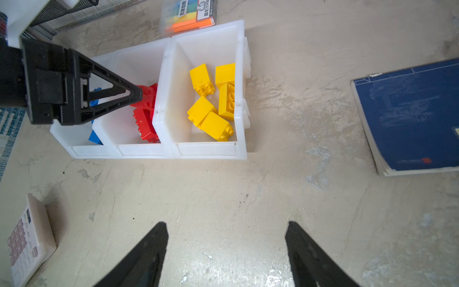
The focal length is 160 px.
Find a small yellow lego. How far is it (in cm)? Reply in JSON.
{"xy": [203, 86], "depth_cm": 28.2}
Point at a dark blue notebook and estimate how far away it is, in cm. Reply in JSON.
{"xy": [408, 99], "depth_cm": 20.6}
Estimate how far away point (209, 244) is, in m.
0.24
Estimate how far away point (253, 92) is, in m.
0.28
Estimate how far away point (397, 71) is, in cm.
21.9
